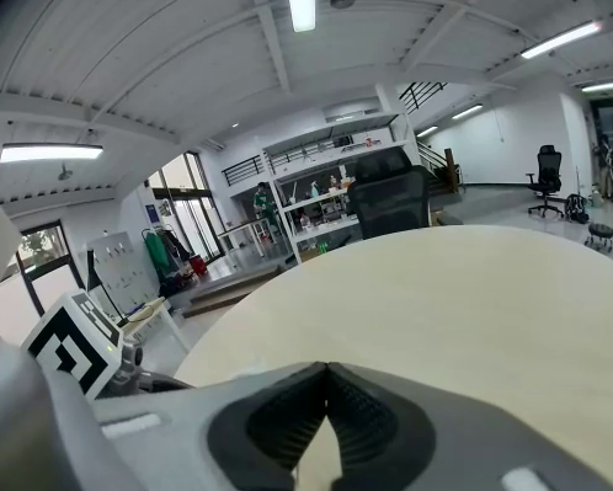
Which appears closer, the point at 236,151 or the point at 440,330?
the point at 440,330

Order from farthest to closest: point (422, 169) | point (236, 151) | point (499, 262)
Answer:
point (236, 151), point (422, 169), point (499, 262)

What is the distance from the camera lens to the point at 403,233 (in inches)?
26.72

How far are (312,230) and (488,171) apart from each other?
17.936 ft

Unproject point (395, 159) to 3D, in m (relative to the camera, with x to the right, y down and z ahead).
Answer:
(0.514, -0.528, 0.995)

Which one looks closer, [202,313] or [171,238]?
[202,313]

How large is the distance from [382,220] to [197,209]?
5.947 m

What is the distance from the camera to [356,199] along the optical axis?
1137mm

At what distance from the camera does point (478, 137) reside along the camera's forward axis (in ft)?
11.821

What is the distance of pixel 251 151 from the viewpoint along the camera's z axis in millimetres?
5130

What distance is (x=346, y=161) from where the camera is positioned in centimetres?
251.5

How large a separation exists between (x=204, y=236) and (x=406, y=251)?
616.4 cm

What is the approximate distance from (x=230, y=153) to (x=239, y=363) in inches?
234.85

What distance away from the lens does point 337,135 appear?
8.401 ft

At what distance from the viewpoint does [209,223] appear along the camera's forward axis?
5.742 m

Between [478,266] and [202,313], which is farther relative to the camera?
[202,313]

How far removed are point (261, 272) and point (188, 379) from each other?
273.1 cm

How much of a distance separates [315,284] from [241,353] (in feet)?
0.878

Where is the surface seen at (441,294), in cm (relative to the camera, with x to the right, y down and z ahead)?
(24.8, 8.6, 28.0)

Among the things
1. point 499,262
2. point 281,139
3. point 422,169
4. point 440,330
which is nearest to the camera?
point 440,330

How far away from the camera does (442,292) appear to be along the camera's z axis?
0.938ft

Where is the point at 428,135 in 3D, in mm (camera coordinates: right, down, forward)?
(3949, -3835, 5082)

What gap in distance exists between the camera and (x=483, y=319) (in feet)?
0.611
